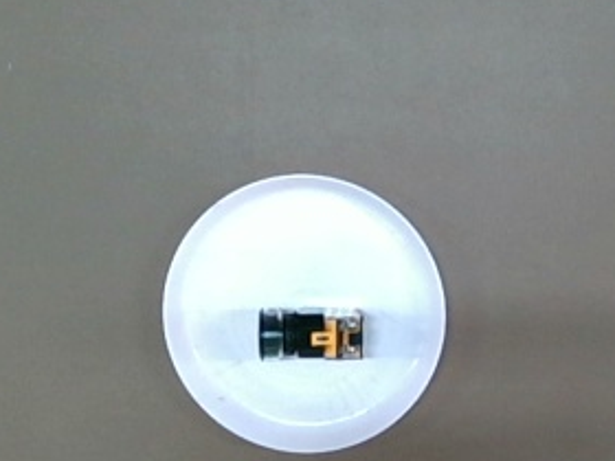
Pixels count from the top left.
How far away from the viewer does the surface at (x=240, y=413) sit?
A. 45.9 in B. 93.0 in C. 22.7 in D. 188.3 in
C
Estimate the distance from the camera to the surface at (x=56, y=457).
A. 69.0 in B. 14.0 in C. 23.8 in D. 40.5 in
C
Where along the depth axis is the surface at (x=567, y=435), counting from the camera?
A. 22.0 in B. 67.3 in C. 38.5 in D. 117.7 in
A
What's the length of the vector from the surface at (x=416, y=64) to the surface at (x=99, y=429)?
A. 6.8 in B. 12.9 in C. 47.0 in D. 24.6 in
B
Estimate the distance that separates the surface at (x=567, y=435) and the surface at (x=124, y=385).
A. 2.8 in B. 12.1 in C. 5.8 in
B
From this vantage point, how far off is the surface at (x=416, y=64)?
A. 10.4 in B. 21.9 in
B
What is the true 3D distance from the surface at (x=56, y=457) to the surface at (x=299, y=51)?
A. 21.0 in B. 12.8 in C. 34.3 in D. 56.2 in
B
